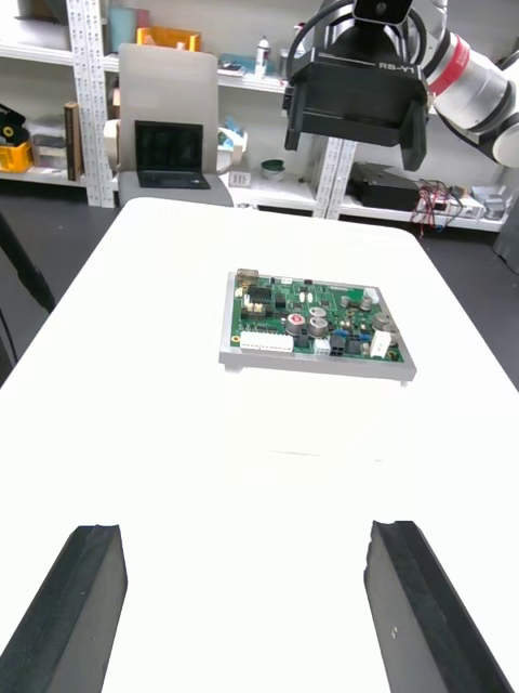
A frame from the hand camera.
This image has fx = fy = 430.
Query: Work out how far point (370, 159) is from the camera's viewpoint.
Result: Looks like 279.0 cm.
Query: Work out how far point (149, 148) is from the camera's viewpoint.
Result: Looks like 182.6 cm.
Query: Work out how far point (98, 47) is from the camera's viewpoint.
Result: Looks like 202.9 cm.
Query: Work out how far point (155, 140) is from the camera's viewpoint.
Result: Looks like 180.9 cm.
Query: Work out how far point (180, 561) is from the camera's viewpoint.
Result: Looks like 39.1 cm.
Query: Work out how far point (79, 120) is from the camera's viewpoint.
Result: Looks like 225.8 cm.
